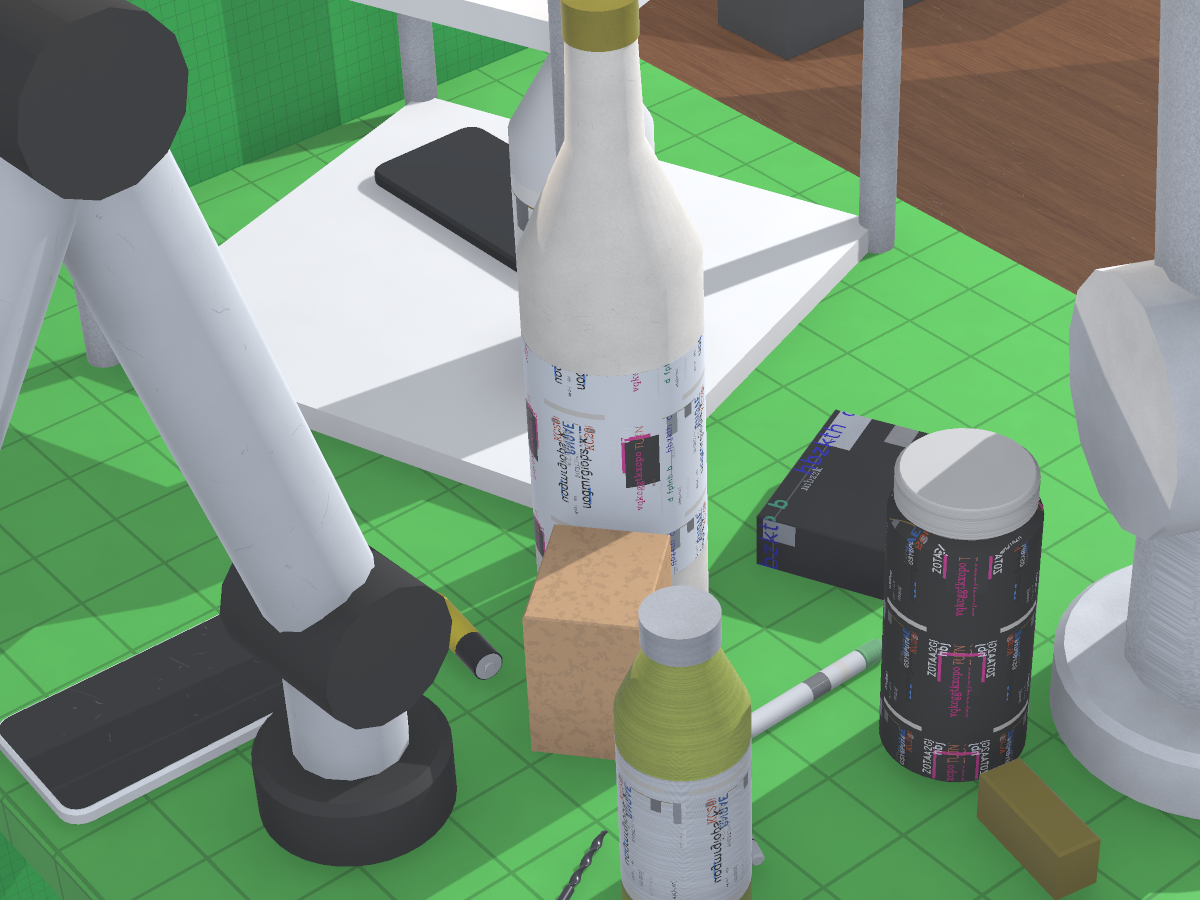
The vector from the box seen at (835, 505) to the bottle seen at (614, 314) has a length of 7 inches.
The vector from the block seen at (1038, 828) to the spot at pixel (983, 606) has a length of 4 inches.
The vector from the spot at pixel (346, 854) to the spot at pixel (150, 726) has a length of 5 inches.
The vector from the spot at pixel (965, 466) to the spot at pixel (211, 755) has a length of 13 inches.
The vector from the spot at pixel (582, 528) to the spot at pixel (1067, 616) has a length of 8 inches.
